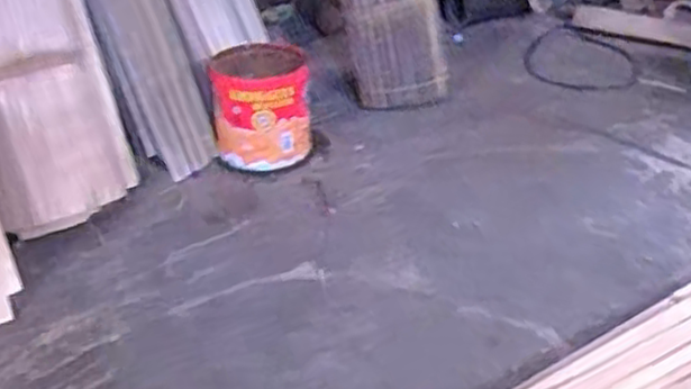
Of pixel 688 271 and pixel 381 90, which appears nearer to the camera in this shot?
pixel 688 271

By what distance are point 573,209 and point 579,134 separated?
0.233 metres

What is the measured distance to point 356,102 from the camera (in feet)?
4.656

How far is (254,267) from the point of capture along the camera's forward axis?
3.490ft

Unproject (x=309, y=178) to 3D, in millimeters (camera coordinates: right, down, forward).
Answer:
(-56, -25, 1274)

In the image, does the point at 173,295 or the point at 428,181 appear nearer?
the point at 173,295

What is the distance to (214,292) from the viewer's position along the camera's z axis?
1.026m

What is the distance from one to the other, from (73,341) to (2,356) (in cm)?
8.0

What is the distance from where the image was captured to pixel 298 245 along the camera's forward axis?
1.106 metres

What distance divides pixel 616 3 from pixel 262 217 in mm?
1012

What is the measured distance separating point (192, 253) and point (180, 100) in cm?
34.7

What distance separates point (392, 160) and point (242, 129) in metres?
0.248

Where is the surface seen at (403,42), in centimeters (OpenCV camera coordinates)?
(9.7, -25.2, 135.5)

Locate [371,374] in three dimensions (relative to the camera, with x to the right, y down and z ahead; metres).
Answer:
(0.028, 0.199, 0.899)

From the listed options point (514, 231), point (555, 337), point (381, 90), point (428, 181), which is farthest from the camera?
point (381, 90)

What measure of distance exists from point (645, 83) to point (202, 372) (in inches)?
40.09

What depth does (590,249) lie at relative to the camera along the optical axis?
1.088 m

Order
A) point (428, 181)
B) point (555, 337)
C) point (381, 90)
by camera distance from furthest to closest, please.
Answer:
point (381, 90) → point (428, 181) → point (555, 337)

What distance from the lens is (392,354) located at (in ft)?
3.042

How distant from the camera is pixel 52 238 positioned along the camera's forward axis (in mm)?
1108

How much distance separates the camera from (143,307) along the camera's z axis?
1009 millimetres

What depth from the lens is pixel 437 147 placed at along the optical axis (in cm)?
136.9

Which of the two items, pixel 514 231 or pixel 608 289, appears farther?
pixel 514 231
